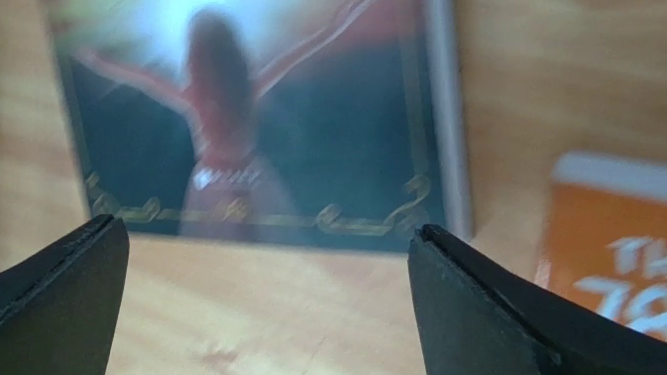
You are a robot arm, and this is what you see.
camera-to-spot at pixel (x=165, y=118) distance - 0.210m
camera-to-spot at pixel (x=108, y=153) distance - 0.227m
camera-to-spot at pixel (x=403, y=58) distance - 0.167m
camera-to-spot at pixel (x=375, y=276) distance - 0.207m
camera-to-spot at pixel (x=592, y=215) distance - 0.151m
